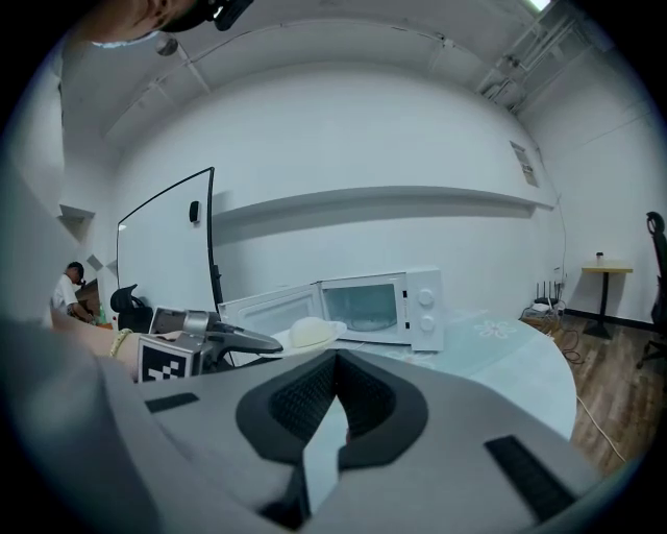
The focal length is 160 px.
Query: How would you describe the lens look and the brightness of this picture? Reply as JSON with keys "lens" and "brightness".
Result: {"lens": "wide fisheye with curved lines and dark corners", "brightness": "fairly bright indoor light with a cool tint"}
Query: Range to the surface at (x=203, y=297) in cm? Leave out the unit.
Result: 68.7
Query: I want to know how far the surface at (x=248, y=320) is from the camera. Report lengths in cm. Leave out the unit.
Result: 38.2
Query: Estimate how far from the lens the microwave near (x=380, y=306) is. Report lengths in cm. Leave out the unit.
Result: 59.4
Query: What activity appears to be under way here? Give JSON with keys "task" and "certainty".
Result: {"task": "someone seems to be using hand-held grippers to handle a pale item near an appliance, perhaps to put it in or take it out", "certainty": "moderate"}
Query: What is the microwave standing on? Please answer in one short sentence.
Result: The microwave is on a table with a pale cover.
